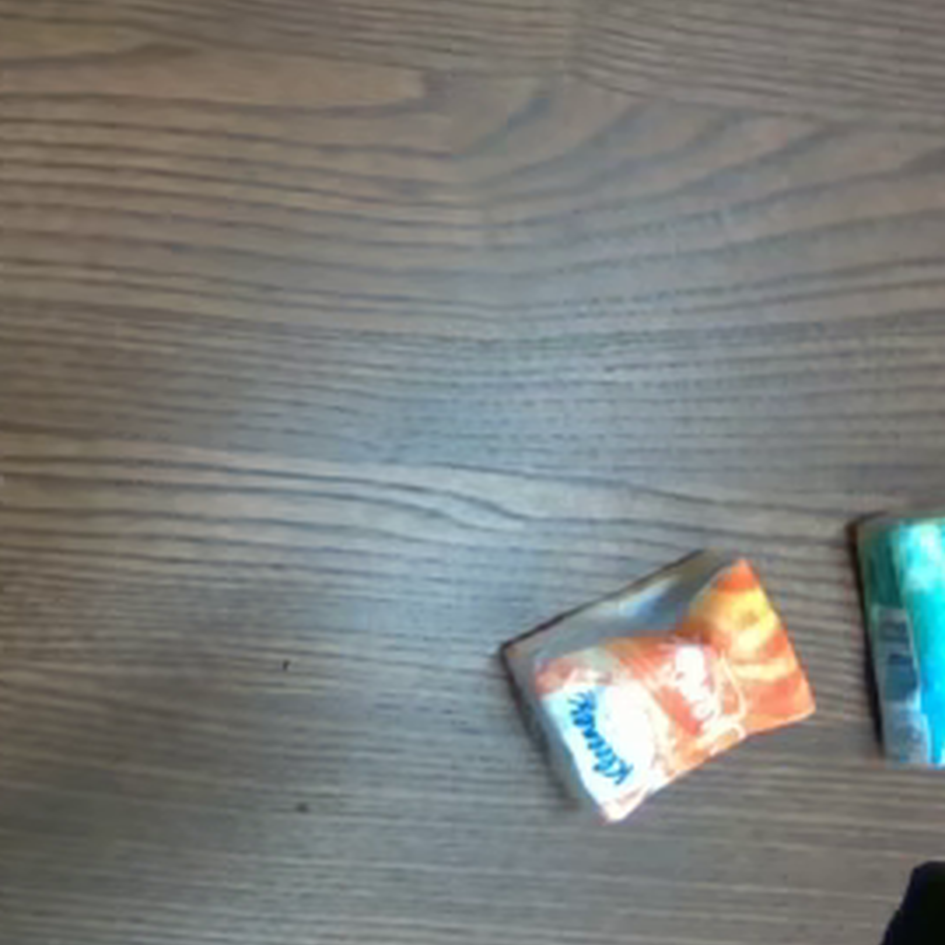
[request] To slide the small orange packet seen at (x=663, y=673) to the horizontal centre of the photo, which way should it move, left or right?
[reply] Left.
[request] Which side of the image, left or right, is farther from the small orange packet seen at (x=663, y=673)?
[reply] Left.
